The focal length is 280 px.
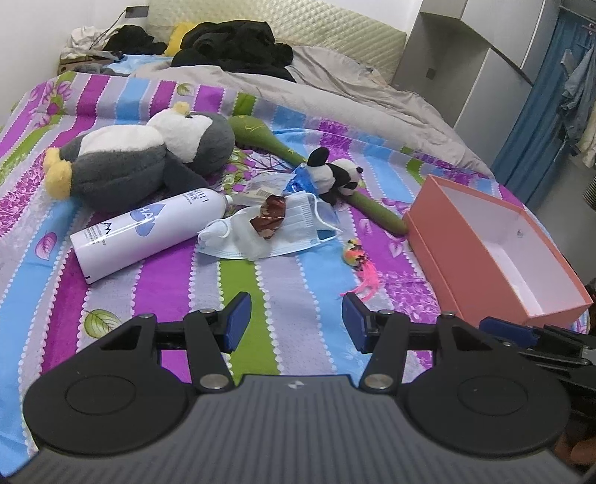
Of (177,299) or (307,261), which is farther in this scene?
(307,261)

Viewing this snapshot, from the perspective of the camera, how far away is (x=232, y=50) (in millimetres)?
830

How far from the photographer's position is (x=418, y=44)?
1.643 meters

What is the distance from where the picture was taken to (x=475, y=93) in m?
1.537

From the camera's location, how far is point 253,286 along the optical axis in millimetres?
319

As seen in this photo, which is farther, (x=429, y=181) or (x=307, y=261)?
(x=429, y=181)

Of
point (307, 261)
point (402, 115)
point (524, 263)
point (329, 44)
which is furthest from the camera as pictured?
point (329, 44)

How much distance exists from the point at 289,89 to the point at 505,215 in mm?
637

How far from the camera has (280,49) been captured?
928 mm

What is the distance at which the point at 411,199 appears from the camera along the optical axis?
584 millimetres

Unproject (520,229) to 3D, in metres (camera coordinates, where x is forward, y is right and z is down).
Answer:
(0.512, 0.538, -0.012)

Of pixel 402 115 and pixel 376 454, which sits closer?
pixel 376 454

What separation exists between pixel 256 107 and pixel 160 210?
1.414 feet

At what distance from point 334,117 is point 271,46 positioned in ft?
1.713

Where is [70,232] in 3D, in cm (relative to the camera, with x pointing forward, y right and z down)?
(28.3, -30.6, -0.2)

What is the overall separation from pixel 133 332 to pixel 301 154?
558 mm

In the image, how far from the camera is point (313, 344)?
279 millimetres

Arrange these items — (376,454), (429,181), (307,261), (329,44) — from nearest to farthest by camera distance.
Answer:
(376,454) < (307,261) < (429,181) < (329,44)

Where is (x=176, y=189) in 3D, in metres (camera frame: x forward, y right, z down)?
(0.373, -0.175, -0.065)

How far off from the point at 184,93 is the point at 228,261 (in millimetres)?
460

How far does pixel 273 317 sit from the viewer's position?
11.49 inches

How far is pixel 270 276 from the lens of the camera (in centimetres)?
33.9

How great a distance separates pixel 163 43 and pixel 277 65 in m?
0.981
